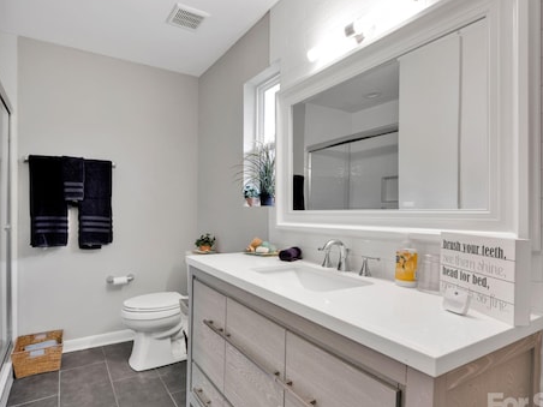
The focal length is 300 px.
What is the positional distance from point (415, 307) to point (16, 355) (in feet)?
7.62

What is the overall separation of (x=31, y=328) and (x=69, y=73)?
199 centimetres

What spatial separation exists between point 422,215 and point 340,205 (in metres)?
0.40

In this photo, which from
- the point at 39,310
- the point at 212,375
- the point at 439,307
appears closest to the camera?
the point at 439,307

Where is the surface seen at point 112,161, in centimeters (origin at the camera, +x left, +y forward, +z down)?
(136, 237, -36)

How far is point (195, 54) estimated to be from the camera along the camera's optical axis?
2.43m

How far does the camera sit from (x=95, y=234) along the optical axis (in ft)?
7.26

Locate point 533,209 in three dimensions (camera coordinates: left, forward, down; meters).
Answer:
(-0.70, 0.95, 0.02)

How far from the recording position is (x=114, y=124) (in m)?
2.38

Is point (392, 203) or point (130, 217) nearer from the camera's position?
point (392, 203)

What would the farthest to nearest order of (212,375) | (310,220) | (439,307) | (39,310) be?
(39,310), (310,220), (212,375), (439,307)

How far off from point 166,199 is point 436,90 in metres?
2.17

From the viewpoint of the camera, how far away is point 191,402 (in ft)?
4.87

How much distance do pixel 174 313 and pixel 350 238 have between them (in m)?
1.33

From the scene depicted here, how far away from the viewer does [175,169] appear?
107 inches

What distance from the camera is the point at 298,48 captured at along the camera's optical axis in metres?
1.73

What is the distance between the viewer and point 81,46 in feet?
7.16

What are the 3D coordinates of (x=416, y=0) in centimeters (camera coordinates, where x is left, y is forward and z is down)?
(-52, 122, -75)

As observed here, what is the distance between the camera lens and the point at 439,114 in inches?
47.0

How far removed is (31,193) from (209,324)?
69.7 inches

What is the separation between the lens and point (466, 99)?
1.12 metres

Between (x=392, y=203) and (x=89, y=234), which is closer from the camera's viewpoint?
(x=392, y=203)

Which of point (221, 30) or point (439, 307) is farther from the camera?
point (221, 30)
